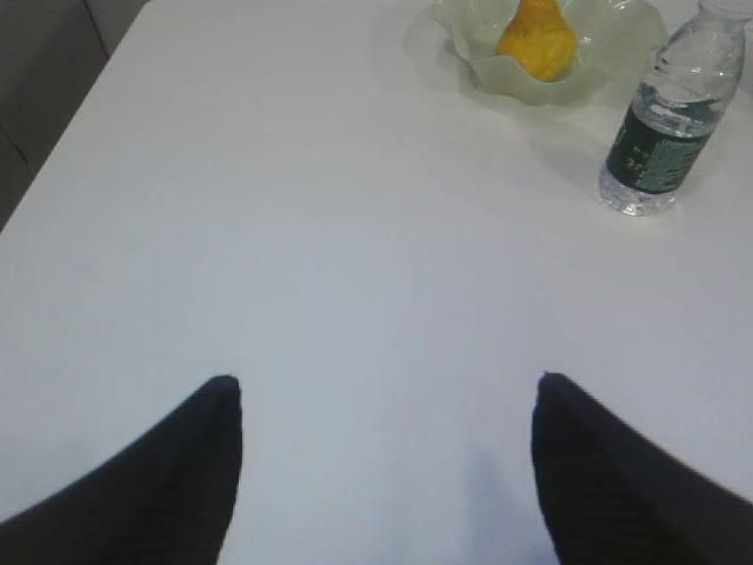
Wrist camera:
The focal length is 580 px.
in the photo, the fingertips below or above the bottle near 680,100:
below
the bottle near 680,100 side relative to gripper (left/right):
right
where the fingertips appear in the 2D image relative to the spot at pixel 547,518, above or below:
above
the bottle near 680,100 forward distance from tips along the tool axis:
301 millimetres
